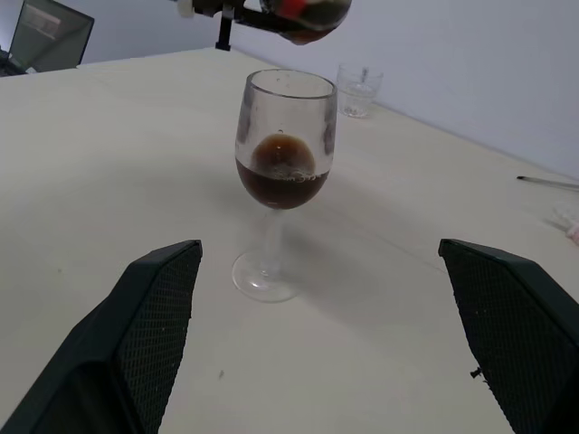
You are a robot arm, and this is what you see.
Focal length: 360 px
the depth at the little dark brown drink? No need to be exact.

~24 centimetres

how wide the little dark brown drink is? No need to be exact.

~5 centimetres

